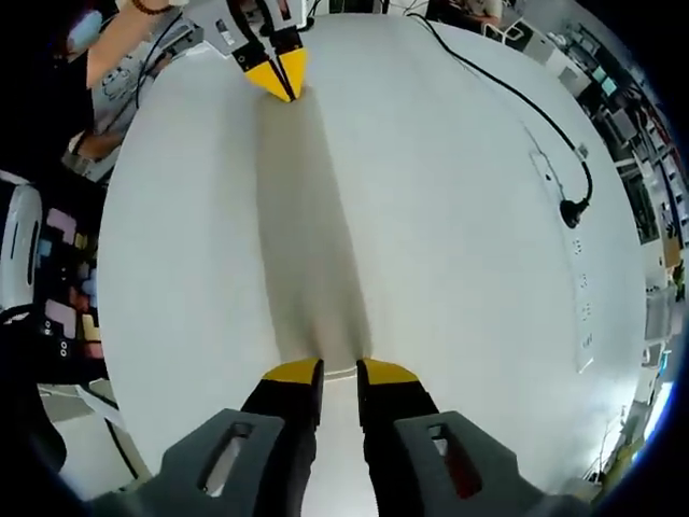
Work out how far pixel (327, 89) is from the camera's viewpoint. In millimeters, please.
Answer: 198 millimeters
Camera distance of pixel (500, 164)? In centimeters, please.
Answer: 18.3 centimeters
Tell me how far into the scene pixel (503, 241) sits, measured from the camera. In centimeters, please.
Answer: 16.5 centimeters
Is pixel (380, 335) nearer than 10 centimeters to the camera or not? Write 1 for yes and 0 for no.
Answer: 0
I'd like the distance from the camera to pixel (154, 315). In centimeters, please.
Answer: 14.9 centimeters
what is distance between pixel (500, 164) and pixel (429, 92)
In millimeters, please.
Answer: 119 millimeters
